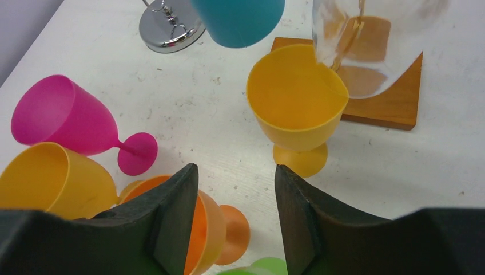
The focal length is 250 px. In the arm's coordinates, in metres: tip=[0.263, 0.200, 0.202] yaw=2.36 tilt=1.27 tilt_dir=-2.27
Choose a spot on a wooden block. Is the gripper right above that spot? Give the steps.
Wooden block: pixel (389, 103)
Spot straight below the gripper: (276, 206)
Gap right in the image ≈ 0.158 m
Gap up in the image ≈ 0.125 m
Image right, in the arm's axes = (cos(yaw), sin(yaw)) = (cos(2.36), sin(2.36)) = (-0.710, 0.704)
Image up, in the arm's axes = (-sin(yaw), cos(yaw)) = (-0.704, -0.710)
Move = gap right · image right + gap up · image up = 0.158 · (-0.710, 0.704) + 0.125 · (-0.704, -0.710) = (-0.200, 0.022) m
Goal = tip + move = (0.263, 0.200) + (-0.200, 0.022) = (0.063, 0.222) m
Distance to move = √((-0.200)² + 0.022²) = 0.201 m
Lined up (within 0.02 m)? 0.201 ≥ 0.02, so no
